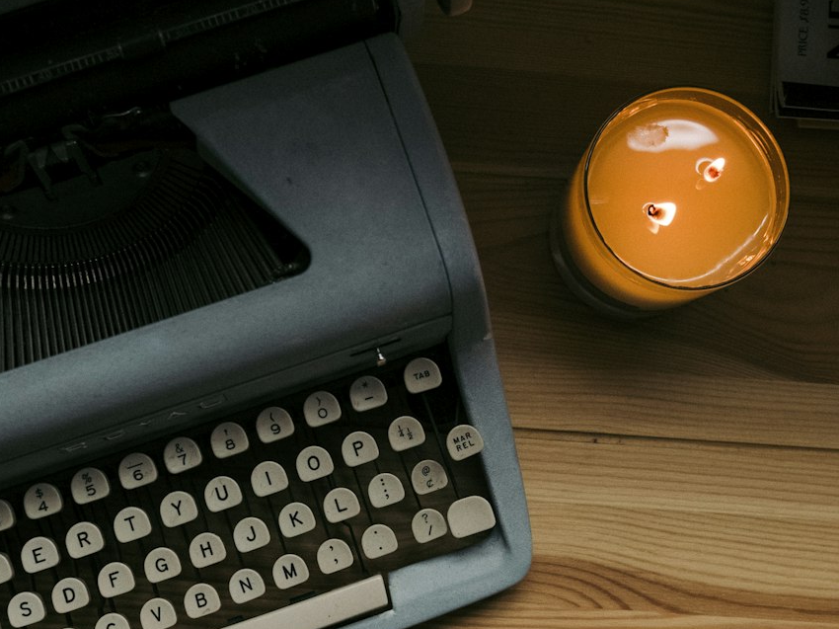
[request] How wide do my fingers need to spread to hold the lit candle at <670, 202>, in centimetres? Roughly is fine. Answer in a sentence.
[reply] The lit candle at <670, 202> is roughly 8 centimetres across.
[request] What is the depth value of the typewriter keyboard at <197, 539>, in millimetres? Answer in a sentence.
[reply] The typewriter keyboard at <197, 539> is at a depth of 630 millimetres.
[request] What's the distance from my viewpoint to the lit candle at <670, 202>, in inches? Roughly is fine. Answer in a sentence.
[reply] The depth of the lit candle at <670, 202> is 24 inches.
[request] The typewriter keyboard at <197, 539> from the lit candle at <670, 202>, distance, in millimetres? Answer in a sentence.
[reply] The straight-line distance between the typewriter keyboard at <197, 539> and the lit candle at <670, 202> is 229 millimetres.
